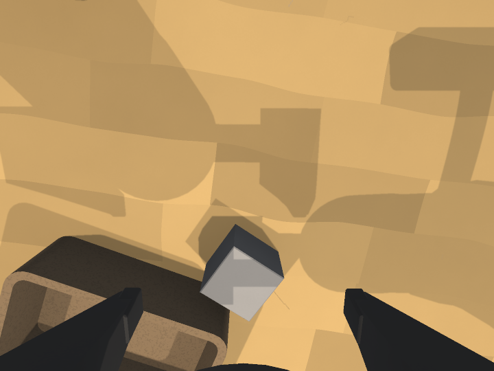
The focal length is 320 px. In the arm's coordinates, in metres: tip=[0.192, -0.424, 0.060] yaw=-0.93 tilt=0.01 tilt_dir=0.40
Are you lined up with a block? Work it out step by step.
Block: pixel (242, 273)
Going straight down, the gripper lands at: (243, 274)
Offset right in the image: about 0.000 m
Offset up in the image: about 0.000 m
Image right, in the arm's axes = (cos(yaw), sin(yaw)) = (cos(-0.93), sin(-0.93)) = (0.598, -0.802)
Image up, in the arm's axes = (-sin(yaw), cos(yaw)) = (0.802, 0.598)
Move = offset right * image right + offset up * image up = 0.000 * (0.598, -0.802) + 0.000 * (0.802, 0.598) = (0.000, 0.000) m
New position = tip + move = (0.192, -0.424) + (0.000, 0.000) = (0.192, -0.424) m
Distance to move = sqrt(0.000^2 + 0.000^2) = 0.000 m
Lined up (within 0.02 m)? 0.000 < 0.02, so yes
